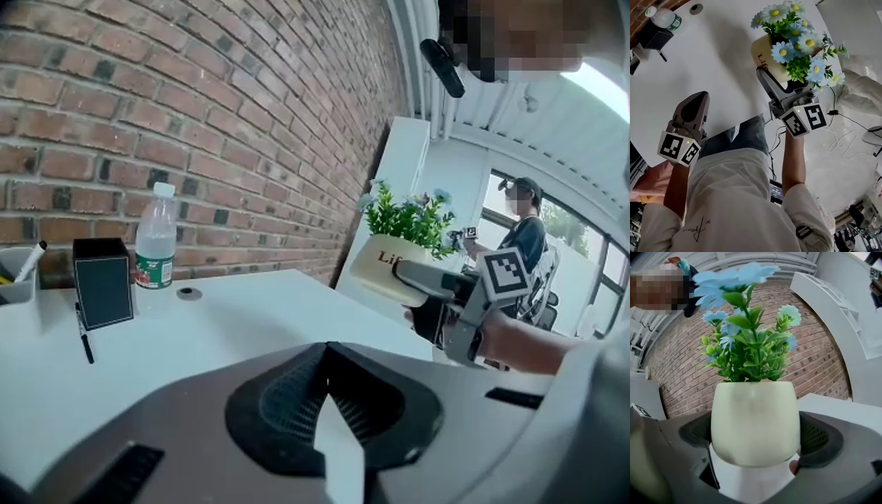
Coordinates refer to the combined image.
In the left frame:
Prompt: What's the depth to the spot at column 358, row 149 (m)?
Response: It's about 0.925 m away.

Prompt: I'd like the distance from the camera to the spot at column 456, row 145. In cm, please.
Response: I'd estimate 169.8 cm.

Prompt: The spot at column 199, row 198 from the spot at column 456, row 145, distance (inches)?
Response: Best guess: 108.6 in.

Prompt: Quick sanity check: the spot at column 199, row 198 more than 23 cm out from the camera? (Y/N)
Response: Y

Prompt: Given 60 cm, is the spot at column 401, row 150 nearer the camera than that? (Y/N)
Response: N

